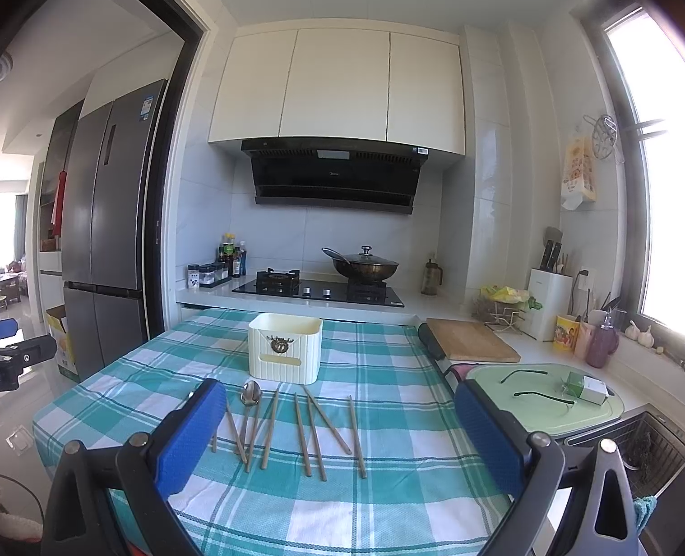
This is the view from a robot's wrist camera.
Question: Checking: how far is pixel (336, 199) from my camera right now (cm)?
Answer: The camera is 147.6 cm from pixel (336, 199).

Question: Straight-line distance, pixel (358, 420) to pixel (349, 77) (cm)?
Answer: Close to 141.2 cm.

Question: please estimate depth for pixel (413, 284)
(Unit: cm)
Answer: Roughly 161.5 cm.

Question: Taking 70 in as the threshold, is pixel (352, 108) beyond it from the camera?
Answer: No.

